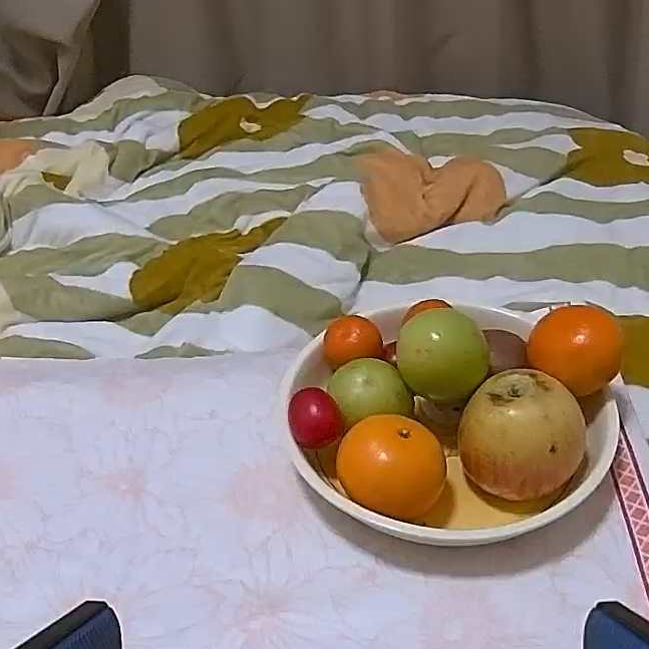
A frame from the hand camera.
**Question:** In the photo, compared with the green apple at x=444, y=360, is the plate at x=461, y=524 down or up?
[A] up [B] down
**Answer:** B

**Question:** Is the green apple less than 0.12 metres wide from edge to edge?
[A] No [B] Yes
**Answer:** B

